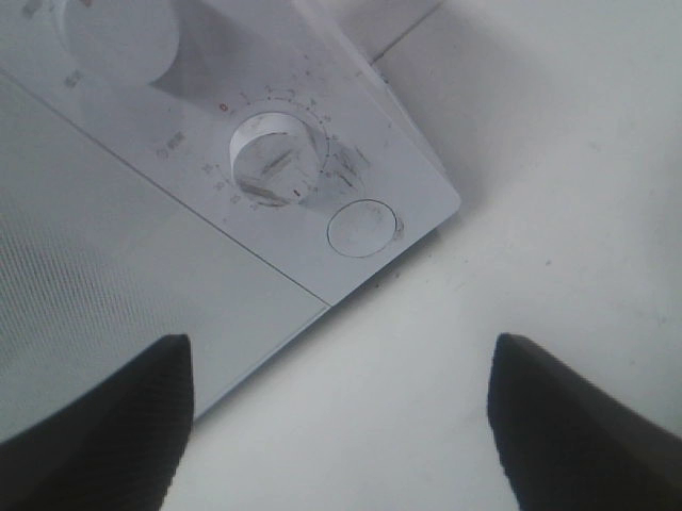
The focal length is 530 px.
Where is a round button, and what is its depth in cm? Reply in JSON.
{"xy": [362, 228], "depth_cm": 26.4}
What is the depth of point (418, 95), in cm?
39.4
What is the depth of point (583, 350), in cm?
20.5
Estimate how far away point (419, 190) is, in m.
0.258
